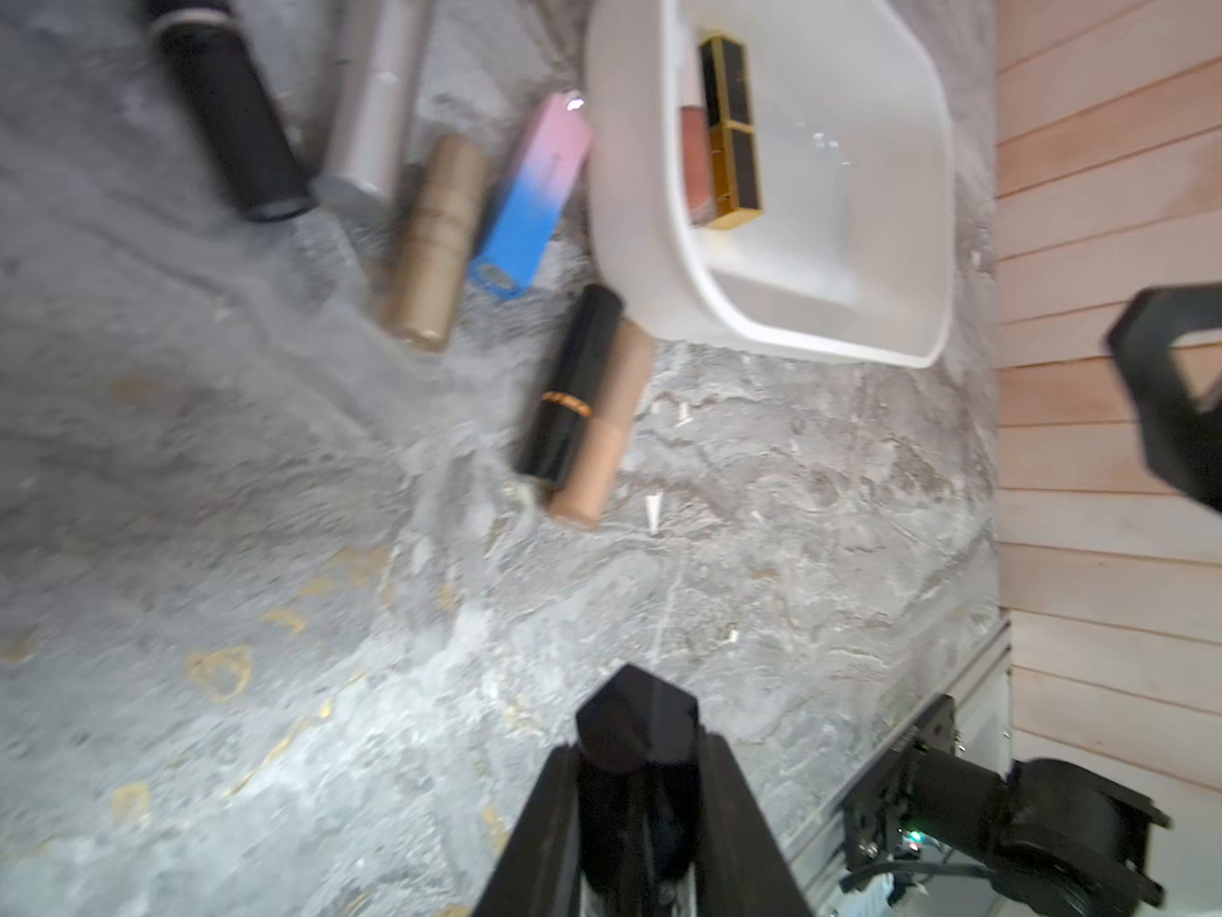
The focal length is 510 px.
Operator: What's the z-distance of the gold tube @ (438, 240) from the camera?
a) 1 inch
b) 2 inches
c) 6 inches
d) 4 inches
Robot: c
